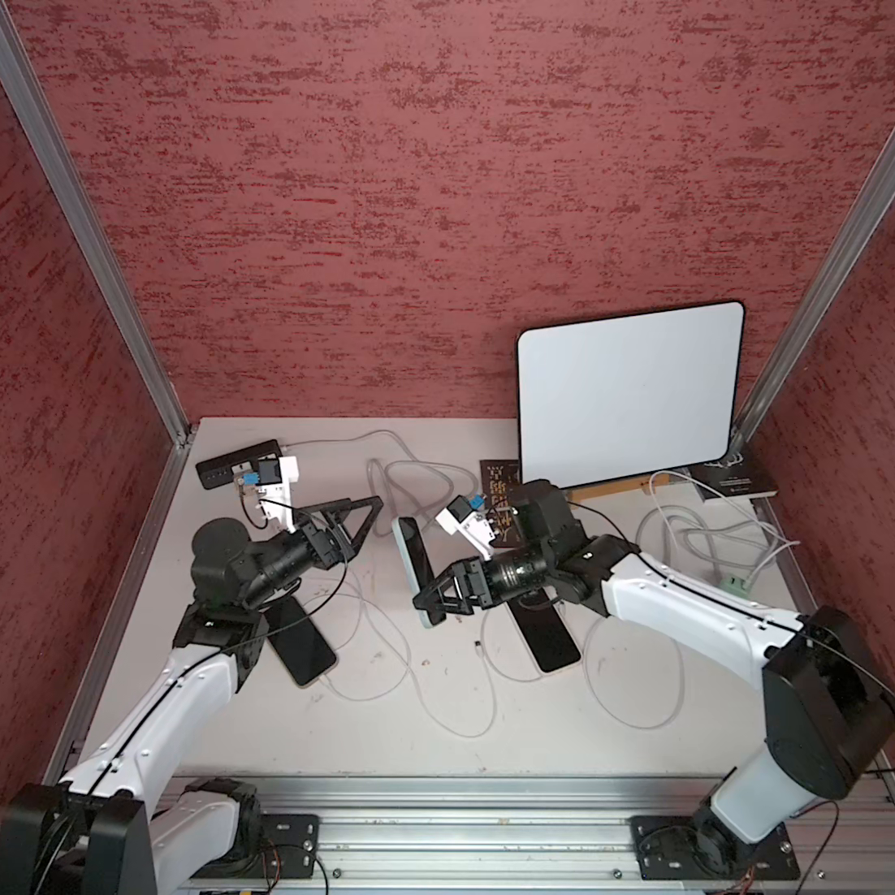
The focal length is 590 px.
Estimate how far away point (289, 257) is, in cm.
97.2
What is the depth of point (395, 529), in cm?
75.7
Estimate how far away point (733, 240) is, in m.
0.955
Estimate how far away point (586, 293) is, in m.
1.023
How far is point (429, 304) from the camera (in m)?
1.042
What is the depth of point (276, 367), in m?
1.160
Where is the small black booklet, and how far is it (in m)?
(741, 475), 1.151 m
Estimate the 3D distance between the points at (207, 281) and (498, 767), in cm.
90.4
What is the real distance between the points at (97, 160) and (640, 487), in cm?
102.7
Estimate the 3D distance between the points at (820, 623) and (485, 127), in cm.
74.0
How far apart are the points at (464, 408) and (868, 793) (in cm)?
90.5
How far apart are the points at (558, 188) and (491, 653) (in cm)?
71.9
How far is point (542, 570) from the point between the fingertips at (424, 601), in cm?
16.7
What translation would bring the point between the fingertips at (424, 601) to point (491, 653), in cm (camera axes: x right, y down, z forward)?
10.4, 11.2, 15.2
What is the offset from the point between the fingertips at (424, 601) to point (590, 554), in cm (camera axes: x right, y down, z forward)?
18.4, -7.8, -12.9
